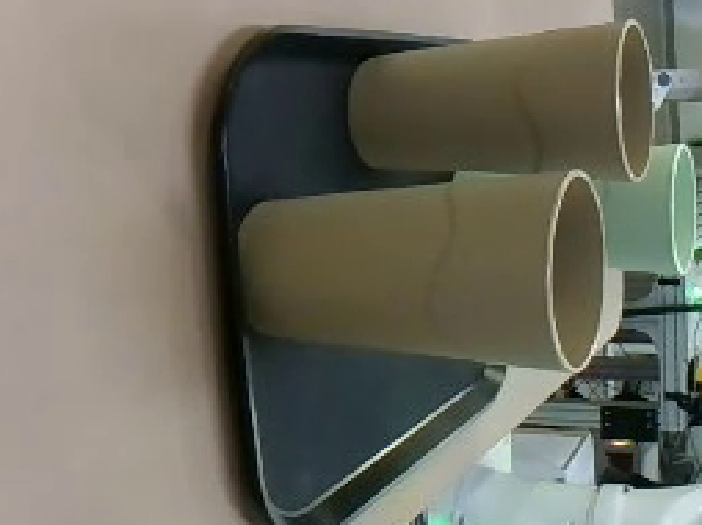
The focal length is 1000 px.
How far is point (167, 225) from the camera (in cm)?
40.4
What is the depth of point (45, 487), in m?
0.34
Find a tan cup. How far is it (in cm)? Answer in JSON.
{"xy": [551, 100], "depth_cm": 48.3}
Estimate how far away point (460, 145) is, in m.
0.51
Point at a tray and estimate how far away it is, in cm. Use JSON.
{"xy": [335, 418], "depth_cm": 54.4}
